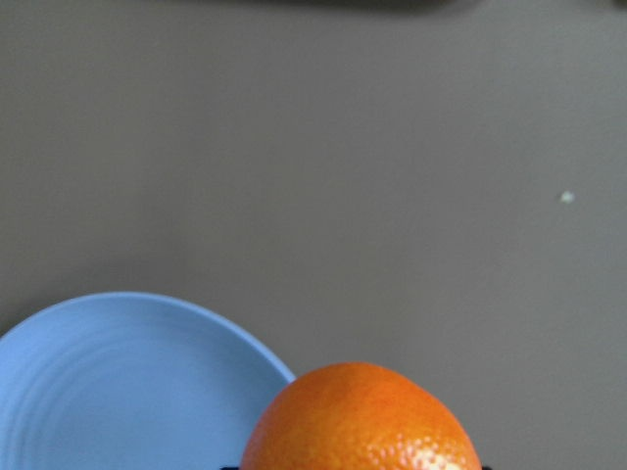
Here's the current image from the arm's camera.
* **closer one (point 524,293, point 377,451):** point 377,451
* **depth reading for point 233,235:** 26 cm
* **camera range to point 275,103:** 26 cm
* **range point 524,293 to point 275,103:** 17 cm
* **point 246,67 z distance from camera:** 26 cm
